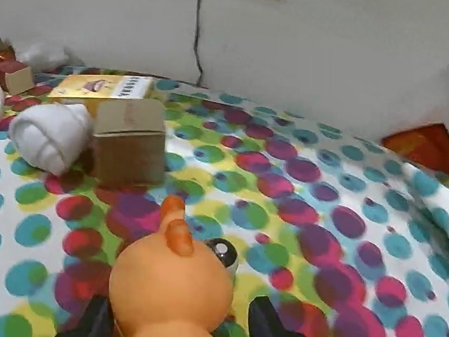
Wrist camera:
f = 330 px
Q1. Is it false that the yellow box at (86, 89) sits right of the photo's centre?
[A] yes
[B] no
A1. A

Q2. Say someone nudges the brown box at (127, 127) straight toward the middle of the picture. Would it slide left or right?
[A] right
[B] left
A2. A

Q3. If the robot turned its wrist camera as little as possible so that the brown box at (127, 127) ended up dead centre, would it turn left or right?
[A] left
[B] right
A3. A

